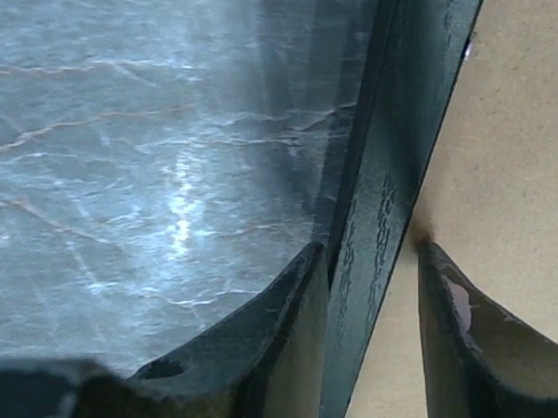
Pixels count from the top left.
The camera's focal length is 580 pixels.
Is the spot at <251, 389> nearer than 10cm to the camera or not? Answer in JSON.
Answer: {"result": true}
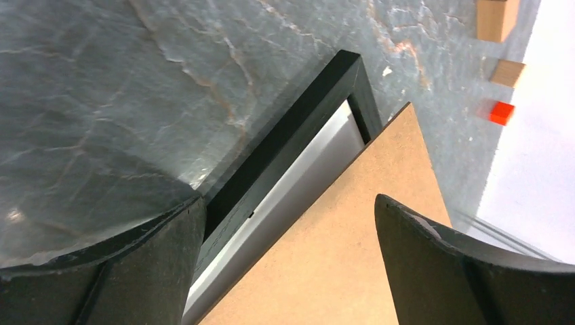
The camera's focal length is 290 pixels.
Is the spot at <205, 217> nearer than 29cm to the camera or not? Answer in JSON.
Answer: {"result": true}
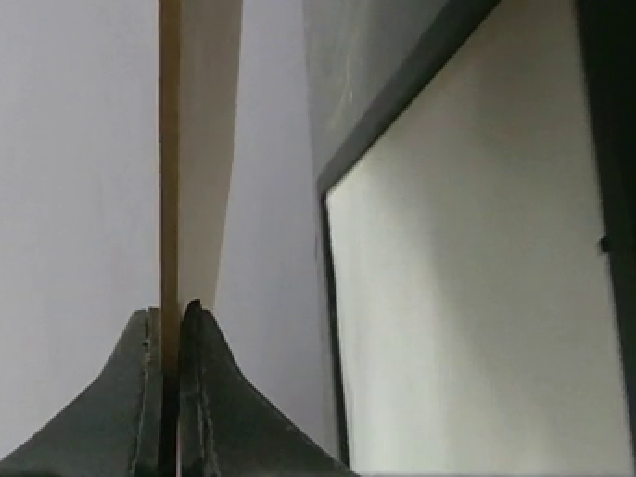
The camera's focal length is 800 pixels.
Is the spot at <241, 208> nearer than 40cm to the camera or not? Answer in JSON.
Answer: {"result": false}
